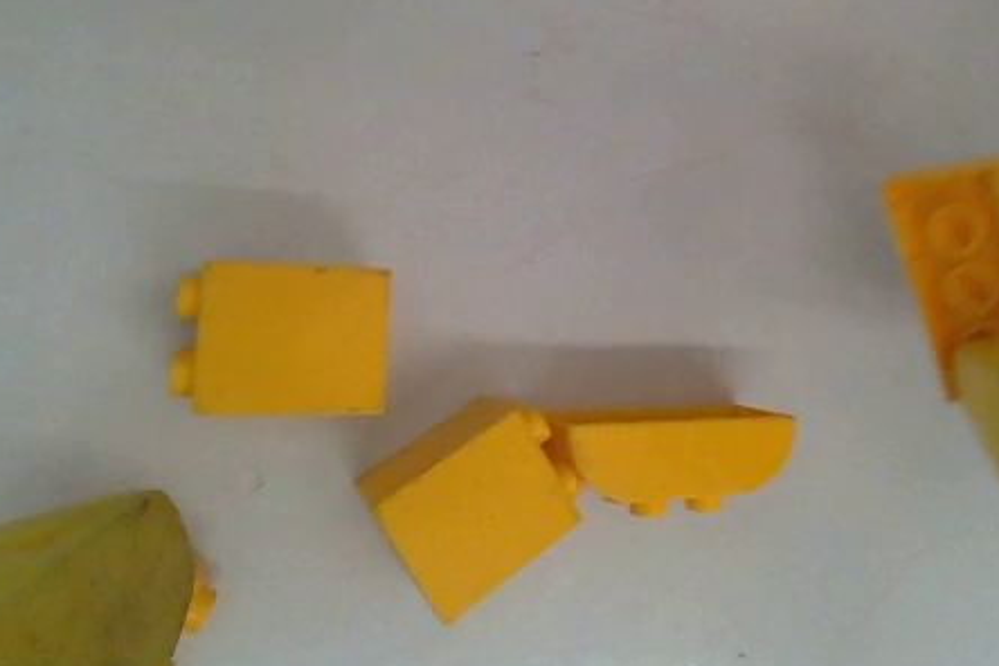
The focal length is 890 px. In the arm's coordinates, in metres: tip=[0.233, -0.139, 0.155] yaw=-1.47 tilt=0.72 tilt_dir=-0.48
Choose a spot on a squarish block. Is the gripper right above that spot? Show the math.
Squarish block: at (286, 336)
Spot straight below the gripper: (385, 418)
Gap right in the image ≈ -0.027 m
Gap up in the image ≈ 0.021 m
Image right, in the arm's axes = (cos(yaw), sin(yaw)) = (cos(-1.47), sin(-1.47)) = (0.101, -0.995)
Image up, in the arm's axes = (-sin(yaw), cos(yaw)) = (0.995, 0.101)
Move = gap right · image right + gap up · image up = -0.027 · (0.101, -0.995) + 0.021 · (0.995, 0.101) = (0.018, 0.029) m
Goal = tip + move = (0.233, -0.139) + (0.018, 0.029) = (0.251, -0.110) m
Length of the move = √(0.018² + 0.029²) = 0.034 m
Lined up (within 0.02 m)? 0.034 ≥ 0.02, so no
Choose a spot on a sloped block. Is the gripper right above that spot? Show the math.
Sloped block: at (471, 505)
Spot straight below the gripper: (385, 418)
Gap right in the image ≈ 0.013 m
Gap up in the image ≈ -0.017 m
Image right, in the arm's axes = (cos(yaw), sin(yaw)) = (cos(-1.47), sin(-1.47)) = (0.101, -0.995)
Image up, in the arm's axes = (-sin(yaw), cos(yaw)) = (0.995, 0.101)
Move = gap right · image right + gap up · image up = 0.013 · (0.101, -0.995) + (-0.017) · (0.995, 0.101) = (-0.016, -0.015) m
Goal = tip + move = (0.233, -0.139) + (-0.016, -0.015) = (0.217, -0.154) m
Length of the move = √((-0.016)² + (-0.015)²) = 0.022 m
Lined up (within 0.02 m)? 0.022 ≥ 0.02, so no
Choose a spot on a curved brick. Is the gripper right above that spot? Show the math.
Curved brick: at (682, 453)
Spot straight below the gripper: (385, 418)
Gap right in the image ≈ 0.065 m
Gap up in the image ≈ -0.010 m
Image right, in the arm's axes = (cos(yaw), sin(yaw)) = (cos(-1.47), sin(-1.47)) = (0.101, -0.995)
Image up, in the arm's axes = (-sin(yaw), cos(yaw)) = (0.995, 0.101)
Move = gap right · image right + gap up · image up = 0.065 · (0.101, -0.995) + (-0.010) · (0.995, 0.101) = (-0.003, -0.066) m
Goal = tip + move = (0.233, -0.139) + (-0.003, -0.066) = (0.230, -0.205) m
Length of the move = √((-0.003)² + (-0.066)²) = 0.066 m
Lined up (within 0.02 m)? 0.066 ≥ 0.02, so no
